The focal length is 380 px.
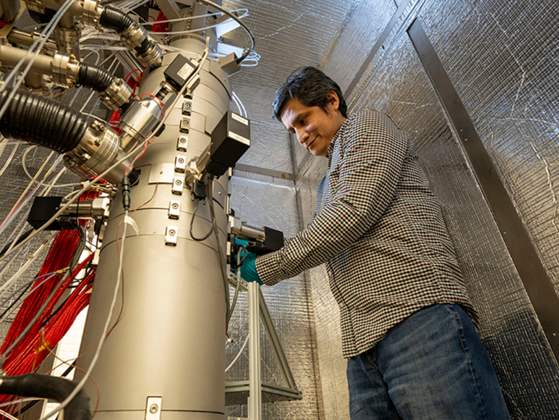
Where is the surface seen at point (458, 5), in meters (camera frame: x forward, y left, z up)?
(1.19, -0.55, 0.63)

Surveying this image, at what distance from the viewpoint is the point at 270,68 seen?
2083mm

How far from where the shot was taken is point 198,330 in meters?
0.69

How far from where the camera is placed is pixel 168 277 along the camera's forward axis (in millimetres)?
712

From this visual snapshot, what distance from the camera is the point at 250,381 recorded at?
1.07 m

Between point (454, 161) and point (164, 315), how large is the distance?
0.94 m

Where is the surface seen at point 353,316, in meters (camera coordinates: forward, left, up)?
(0.90, -0.17, -0.25)

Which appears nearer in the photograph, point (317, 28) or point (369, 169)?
point (369, 169)

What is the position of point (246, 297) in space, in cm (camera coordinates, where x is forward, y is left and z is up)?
(168, 15, -39)

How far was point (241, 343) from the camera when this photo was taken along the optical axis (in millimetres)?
1558

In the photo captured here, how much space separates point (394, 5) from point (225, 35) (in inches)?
32.3

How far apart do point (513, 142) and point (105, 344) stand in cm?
104

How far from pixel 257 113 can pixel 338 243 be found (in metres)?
1.52

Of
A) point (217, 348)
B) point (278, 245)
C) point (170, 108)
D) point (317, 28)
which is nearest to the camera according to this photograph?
point (217, 348)

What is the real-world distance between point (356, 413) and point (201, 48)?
115cm

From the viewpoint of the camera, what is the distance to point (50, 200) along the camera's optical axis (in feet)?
2.75

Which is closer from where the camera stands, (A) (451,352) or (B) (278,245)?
(A) (451,352)

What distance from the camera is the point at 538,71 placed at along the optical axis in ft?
3.11

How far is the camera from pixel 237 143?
73 cm

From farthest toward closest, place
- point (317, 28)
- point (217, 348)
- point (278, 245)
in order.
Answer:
point (317, 28) → point (278, 245) → point (217, 348)

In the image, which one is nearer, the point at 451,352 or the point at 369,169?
the point at 451,352

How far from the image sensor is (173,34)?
1.19 meters

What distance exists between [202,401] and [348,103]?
4.79 feet
